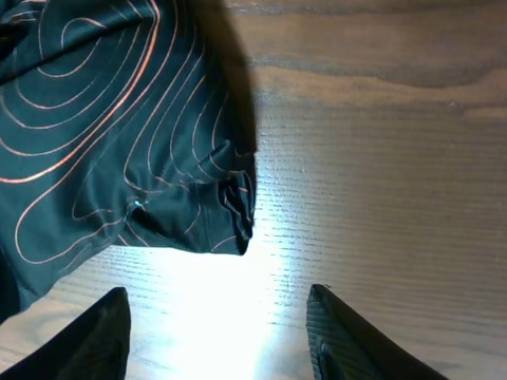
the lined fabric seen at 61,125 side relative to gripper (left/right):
left
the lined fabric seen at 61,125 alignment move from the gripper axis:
left: 81 mm, then up: 28 mm
